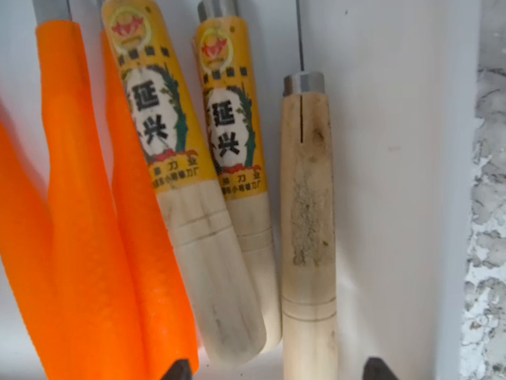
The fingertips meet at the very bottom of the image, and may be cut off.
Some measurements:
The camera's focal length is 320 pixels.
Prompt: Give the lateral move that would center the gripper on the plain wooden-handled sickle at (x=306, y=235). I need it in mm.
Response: 13 millimeters to the right

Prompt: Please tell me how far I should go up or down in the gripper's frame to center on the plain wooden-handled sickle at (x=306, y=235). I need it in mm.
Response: 23 millimeters up

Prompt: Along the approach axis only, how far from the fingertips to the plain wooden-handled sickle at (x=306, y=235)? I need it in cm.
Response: ~3.9 centimeters

